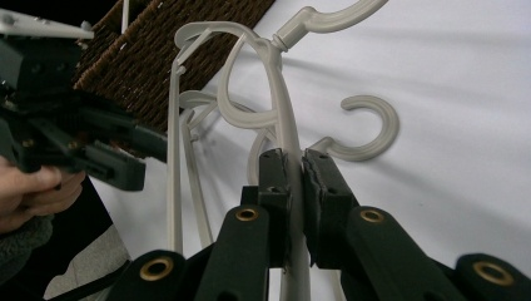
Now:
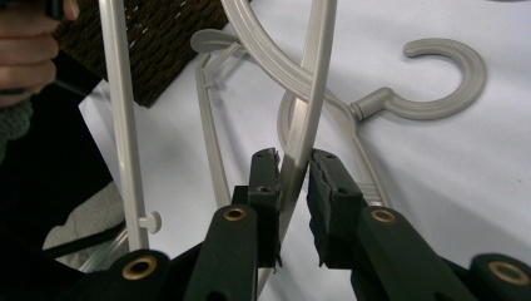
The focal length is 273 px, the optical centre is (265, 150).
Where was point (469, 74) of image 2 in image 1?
[386, 123]
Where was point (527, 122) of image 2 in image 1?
[425, 159]
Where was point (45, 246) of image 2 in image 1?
[45, 297]
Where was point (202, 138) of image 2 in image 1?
[189, 184]
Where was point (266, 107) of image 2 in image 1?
[240, 155]
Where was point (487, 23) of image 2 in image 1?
[399, 82]
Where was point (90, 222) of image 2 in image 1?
[91, 269]
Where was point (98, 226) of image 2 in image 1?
[99, 272]
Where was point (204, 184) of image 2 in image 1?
[192, 225]
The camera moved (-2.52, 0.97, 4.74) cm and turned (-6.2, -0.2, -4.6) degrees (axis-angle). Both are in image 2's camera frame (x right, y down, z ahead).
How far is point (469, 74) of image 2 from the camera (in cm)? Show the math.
In image 1: (386, 123)
Lens distortion: small
Corrected for the turn = (386, 123) rotated by (6.2, 0.2, 4.6) degrees = (392, 103)
Shift in x = 392 - 469 = -77 px
Pixels from centre = 392 - 265 = 127 px
Depth = (focal length · move right - pixels from centre · move ahead) / shift = (273 · (-2.52) - 127 · 4.74) / (-77) = (-687.96 - 601.98) / (-77) = -1289.94 / (-77) = 16.8 cm
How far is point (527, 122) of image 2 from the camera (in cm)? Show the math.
In image 1: (425, 159)
Lens distortion: small
Corrected for the turn = (425, 159) rotated by (6.2, 0.2, 4.6) degrees = (426, 142)
Shift in x = 426 - 527 = -101 px
Pixels from centre = 426 - 265 = 161 px
Depth = (focal length · move right - pixels from centre · move ahead) / shift = (273 · (-2.52) - 161 · 4.74) / (-101) = (-687.96 - 763.14) / (-101) = -1451.1 / (-101) = 14.4 cm
